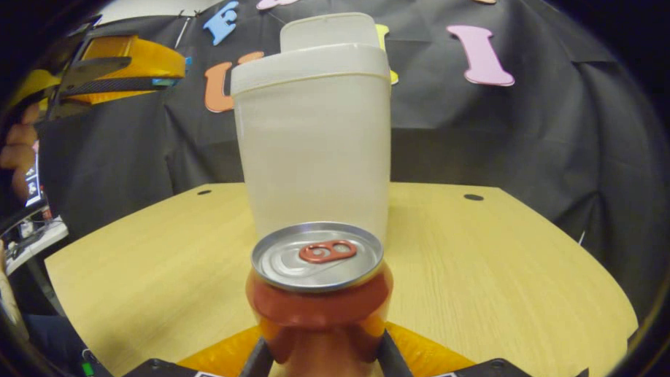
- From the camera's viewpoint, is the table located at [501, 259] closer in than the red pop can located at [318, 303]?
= no
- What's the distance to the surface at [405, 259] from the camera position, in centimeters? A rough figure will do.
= 29
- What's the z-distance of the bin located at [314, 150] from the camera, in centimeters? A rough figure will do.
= 27
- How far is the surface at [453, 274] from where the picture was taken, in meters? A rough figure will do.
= 0.24
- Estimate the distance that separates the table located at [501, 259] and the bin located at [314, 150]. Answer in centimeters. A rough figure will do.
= 30
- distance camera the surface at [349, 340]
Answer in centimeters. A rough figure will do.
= 7
